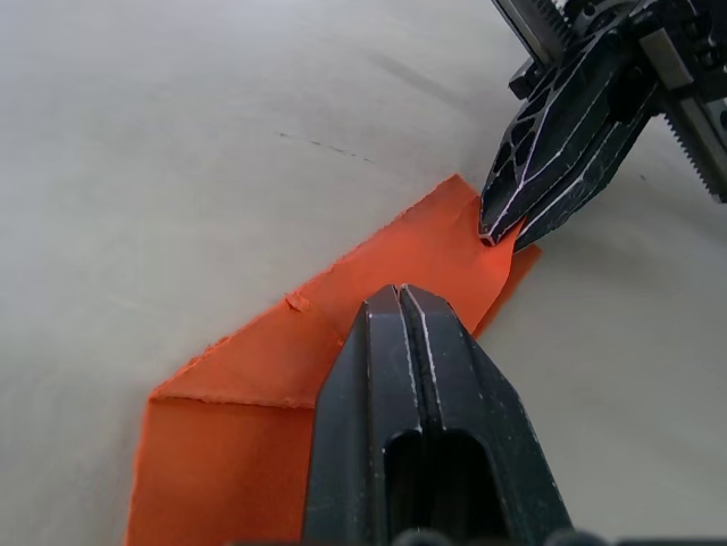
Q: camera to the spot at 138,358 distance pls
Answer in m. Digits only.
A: 0.094
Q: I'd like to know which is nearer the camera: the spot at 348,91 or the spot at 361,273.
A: spot at 361,273
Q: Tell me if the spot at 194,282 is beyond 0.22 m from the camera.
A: no
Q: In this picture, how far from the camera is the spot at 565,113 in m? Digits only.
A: 0.128
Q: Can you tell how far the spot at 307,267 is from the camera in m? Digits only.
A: 0.120
